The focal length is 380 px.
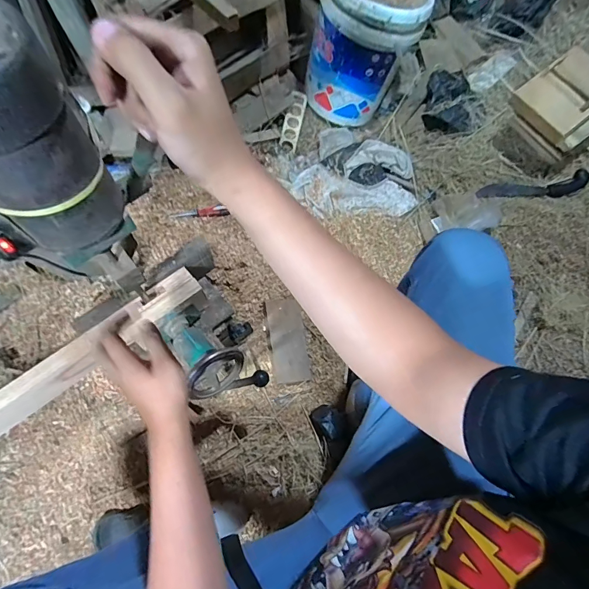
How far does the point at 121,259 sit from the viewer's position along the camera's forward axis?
603 mm

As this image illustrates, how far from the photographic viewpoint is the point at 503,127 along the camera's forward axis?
1277 millimetres

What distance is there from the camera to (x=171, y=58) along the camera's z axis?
0.272 m

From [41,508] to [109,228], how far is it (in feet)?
2.282

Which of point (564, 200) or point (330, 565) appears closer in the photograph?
point (330, 565)

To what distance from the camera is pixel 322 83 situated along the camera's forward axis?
1.213 metres

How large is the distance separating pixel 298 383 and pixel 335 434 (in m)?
0.158

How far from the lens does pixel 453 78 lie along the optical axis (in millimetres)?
1293

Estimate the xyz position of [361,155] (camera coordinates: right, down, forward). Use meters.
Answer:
(0.202, -0.402, 1.161)

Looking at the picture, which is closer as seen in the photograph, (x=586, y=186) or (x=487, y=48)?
(x=586, y=186)

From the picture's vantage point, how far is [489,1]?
1513 mm

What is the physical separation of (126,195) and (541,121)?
3.773 ft

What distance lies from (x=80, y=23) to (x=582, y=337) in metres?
1.607

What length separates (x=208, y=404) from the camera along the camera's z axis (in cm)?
86.2

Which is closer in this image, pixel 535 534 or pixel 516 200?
pixel 535 534

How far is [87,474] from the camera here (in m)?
0.824

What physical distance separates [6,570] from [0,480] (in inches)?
6.94

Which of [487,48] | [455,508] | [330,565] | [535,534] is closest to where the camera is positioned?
[535,534]

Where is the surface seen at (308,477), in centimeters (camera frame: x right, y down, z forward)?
(2.9, 38.2, 75.6)

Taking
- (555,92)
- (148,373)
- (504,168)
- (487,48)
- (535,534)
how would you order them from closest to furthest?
(535,534)
(148,373)
(555,92)
(504,168)
(487,48)

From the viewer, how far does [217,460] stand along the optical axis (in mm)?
818

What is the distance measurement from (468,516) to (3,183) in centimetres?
48.7

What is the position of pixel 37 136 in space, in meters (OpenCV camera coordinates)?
(-0.223, -0.135, 0.358)
